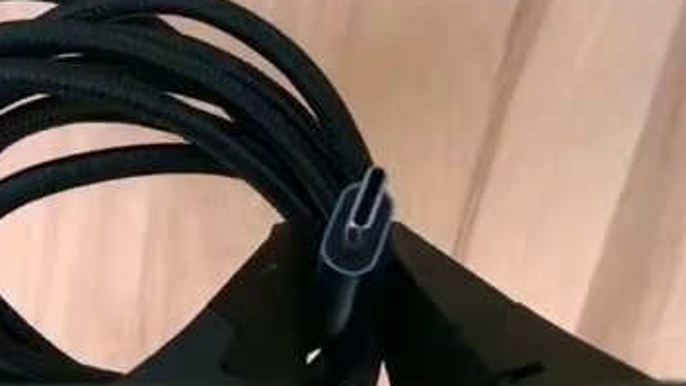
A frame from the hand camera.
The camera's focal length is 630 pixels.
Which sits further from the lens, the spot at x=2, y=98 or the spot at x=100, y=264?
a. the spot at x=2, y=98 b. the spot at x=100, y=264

b. the spot at x=100, y=264

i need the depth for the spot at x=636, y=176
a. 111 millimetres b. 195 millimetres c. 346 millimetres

b. 195 millimetres

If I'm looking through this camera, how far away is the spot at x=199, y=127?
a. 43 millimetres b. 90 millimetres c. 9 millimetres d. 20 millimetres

b. 90 millimetres

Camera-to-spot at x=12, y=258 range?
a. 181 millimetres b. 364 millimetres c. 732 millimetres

a. 181 millimetres

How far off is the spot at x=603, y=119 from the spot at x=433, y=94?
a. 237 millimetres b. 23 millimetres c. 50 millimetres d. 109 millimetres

c. 50 millimetres

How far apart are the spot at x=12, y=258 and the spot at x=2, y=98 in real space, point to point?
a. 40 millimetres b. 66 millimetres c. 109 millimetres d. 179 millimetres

c. 109 millimetres

